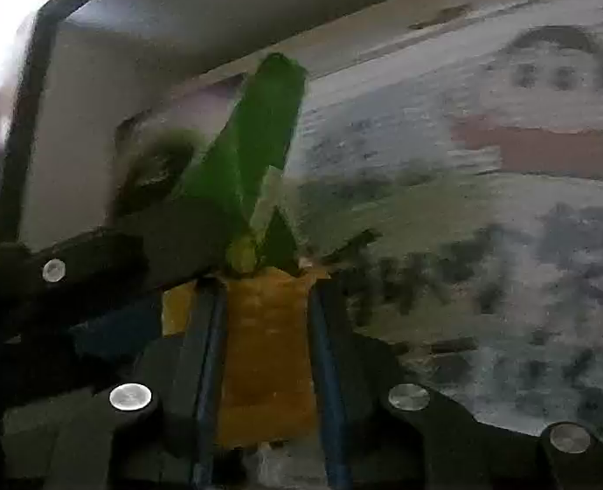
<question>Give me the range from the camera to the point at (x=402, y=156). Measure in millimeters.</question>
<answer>197 mm</answer>
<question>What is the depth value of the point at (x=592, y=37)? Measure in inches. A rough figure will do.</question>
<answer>6 in</answer>
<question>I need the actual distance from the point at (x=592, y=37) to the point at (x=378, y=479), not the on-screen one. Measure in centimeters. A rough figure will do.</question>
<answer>16 cm</answer>
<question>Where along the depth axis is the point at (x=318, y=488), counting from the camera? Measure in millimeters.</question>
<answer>192 mm</answer>
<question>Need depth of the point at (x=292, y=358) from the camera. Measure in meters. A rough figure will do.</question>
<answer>0.13 m</answer>
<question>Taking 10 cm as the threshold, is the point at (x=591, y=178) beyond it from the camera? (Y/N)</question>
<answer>Y</answer>
